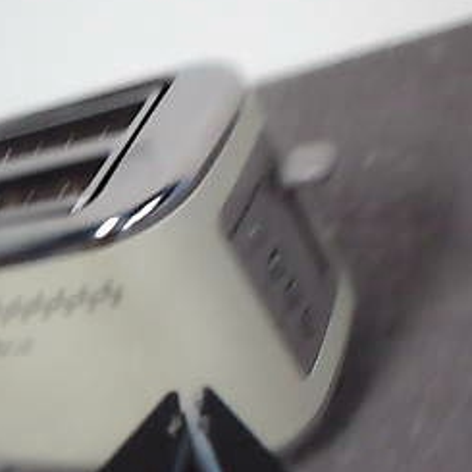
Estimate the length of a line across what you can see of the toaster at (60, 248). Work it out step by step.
True size ≈ 20.4 cm
Edges: (47, 111), (83, 467)
Size in pixels = √((83 − 47)² + (467 − 111)²) = 358 px
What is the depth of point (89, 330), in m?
0.406
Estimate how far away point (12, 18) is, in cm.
88.4
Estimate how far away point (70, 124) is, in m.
0.472
